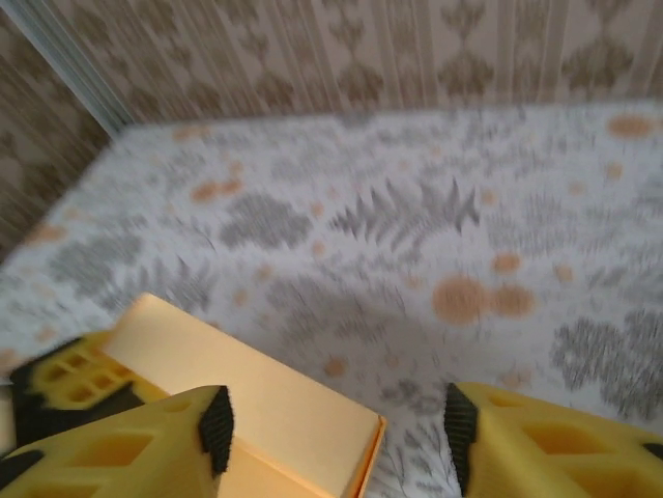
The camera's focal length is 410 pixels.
1. Of the spot at (x=551, y=346) and the spot at (x=140, y=438), which sits deeper in the scene?
That would be the spot at (x=551, y=346).
2. Depth of the spot at (x=28, y=165) from the viewer? Roughly is fine.
Looks like 0.66 m.
3. Tell me the distance from the camera to the spot at (x=149, y=187). Roughly is fine.
The camera is 0.60 m from the spot at (x=149, y=187).
4. What depth would a depth sensor at the camera report for the spot at (x=516, y=430)? Roughly is fine.
0.07 m, roughly.
5. Are the camera and the spot at (x=460, y=317) separated by more than 0.2 m? Write 1 for yes and 0 for no.
1
6. What's the camera's distance to the spot at (x=348, y=477)? Roughly is fine.
0.17 m.
